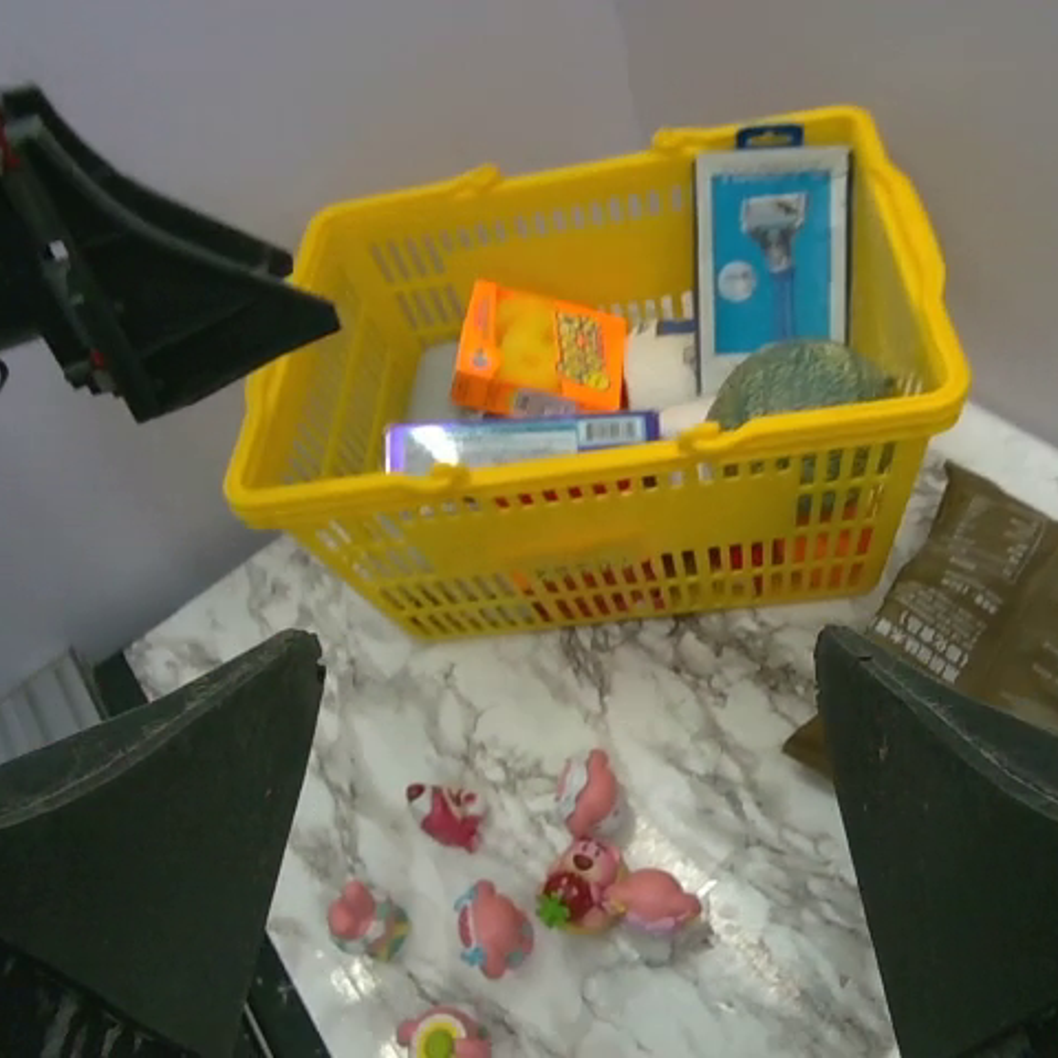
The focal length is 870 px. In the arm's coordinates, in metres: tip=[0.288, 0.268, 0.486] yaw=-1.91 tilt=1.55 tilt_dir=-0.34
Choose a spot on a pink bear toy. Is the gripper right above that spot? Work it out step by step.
Pink bear toy: at (653, 902)
Spot straight below the gripper: (730, 1054)
Gap right in the picture: about -0.036 m
Gap up in the picture: about 0.074 m
Picture right, in the arm's axes = (cos(yaw), sin(yaw)) = (cos(-1.91), sin(-1.91)) = (-0.333, -0.943)
Picture up, in the arm's axes = (-sin(yaw), cos(yaw)) = (0.943, -0.333)
Move = gap right * picture right + gap up * picture up = -0.036 * (-0.333, -0.943) + 0.074 * (0.943, -0.333) = (0.082, 0.009) m
Goal = tip + move = (0.288, 0.268) + (0.082, 0.009) = (0.370, 0.277) m
Length of the move = sqrt(0.082^2 + 0.009^2) = 0.082 m
Lined up (within 0.02 m)? 0.082 >= 0.02, so no
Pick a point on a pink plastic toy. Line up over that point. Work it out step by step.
Pink plastic toy: at (497, 935)
Spot straight below the gripper: (730, 1054)
Gap right in the picture: about -0.135 m
Gap up in the picture: about 0.063 m
Picture right, in the arm's axes = (cos(yaw), sin(yaw)) = (cos(-1.91), sin(-1.91)) = (-0.333, -0.943)
Picture up, in the arm's axes = (-sin(yaw), cos(yaw)) = (0.943, -0.333)
Move = gap right * picture right + gap up * picture up = -0.135 * (-0.333, -0.943) + 0.063 * (0.943, -0.333) = (0.104, 0.106) m
Goal = tip + move = (0.288, 0.268) + (0.104, 0.106) = (0.392, 0.374) m
Length of the move = sqrt(0.104^2 + 0.106^2) = 0.148 m
Already lined up (within 0.02 m)? 0.148 >= 0.02, so no
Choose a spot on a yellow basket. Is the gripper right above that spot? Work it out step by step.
Yellow basket: at (781, 508)
Spot straight below the gripper: (730, 1054)
Gap right in the picture: about 0.071 m
Gap up in the picture: about 0.285 m
Picture right, in the arm's axes = (cos(yaw), sin(yaw)) = (cos(-1.91), sin(-1.91)) = (-0.333, -0.943)
Picture up, in the arm's axes = (-sin(yaw), cos(yaw)) = (0.943, -0.333)
Move = gap right * picture right + gap up * picture up = 0.071 * (-0.333, -0.943) + 0.285 * (0.943, -0.333) = (0.245, -0.162) m
Goal = tip + move = (0.288, 0.268) + (0.245, -0.162) = (0.533, 0.106) m
Length of the move = sqrt(0.245^2 + (-0.162)^2) = 0.294 m
Lined up (within 0.02 m)? 0.294 >= 0.02, so no
